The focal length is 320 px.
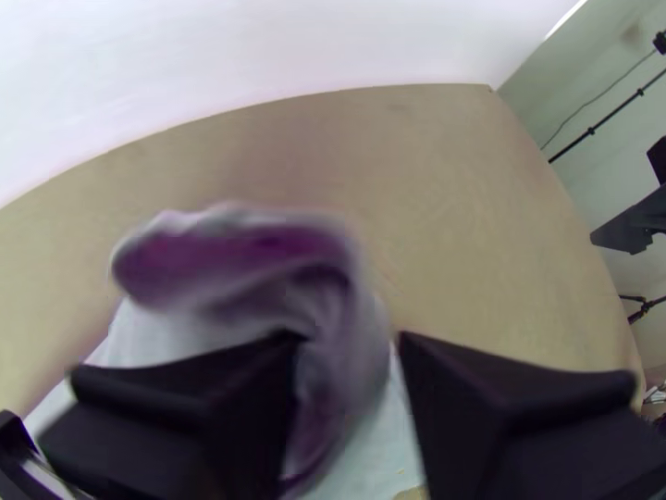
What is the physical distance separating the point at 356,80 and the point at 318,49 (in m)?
0.087

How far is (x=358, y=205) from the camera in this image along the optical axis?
0.285 meters

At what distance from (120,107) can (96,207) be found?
0.089m

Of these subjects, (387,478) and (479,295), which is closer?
(387,478)

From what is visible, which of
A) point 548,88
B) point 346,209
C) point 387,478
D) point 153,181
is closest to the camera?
point 387,478

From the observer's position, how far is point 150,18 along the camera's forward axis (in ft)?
0.512

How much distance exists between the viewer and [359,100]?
0.345m

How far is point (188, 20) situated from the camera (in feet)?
0.590

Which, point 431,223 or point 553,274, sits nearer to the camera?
point 431,223

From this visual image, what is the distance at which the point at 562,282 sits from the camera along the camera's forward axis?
0.367 meters

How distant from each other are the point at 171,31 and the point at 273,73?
0.130 meters

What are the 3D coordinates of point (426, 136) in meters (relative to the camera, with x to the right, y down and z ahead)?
(0.113, -0.140, 0.363)

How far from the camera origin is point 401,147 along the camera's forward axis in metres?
0.337

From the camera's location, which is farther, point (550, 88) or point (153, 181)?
point (550, 88)

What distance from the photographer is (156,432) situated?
3.9 cm

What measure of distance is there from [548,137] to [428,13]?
1371 millimetres

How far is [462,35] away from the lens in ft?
1.297

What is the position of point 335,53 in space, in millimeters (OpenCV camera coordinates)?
(-1, -223, 313)

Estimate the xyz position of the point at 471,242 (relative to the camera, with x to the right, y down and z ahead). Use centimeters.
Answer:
(14.8, -0.9, 32.2)

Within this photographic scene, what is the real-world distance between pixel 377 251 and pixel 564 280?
1.027 feet

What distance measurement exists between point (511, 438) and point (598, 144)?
194.5 cm

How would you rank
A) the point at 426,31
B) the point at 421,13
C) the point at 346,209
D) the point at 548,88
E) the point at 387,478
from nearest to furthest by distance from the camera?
the point at 387,478
the point at 346,209
the point at 421,13
the point at 426,31
the point at 548,88

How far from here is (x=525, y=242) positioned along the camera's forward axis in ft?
1.188
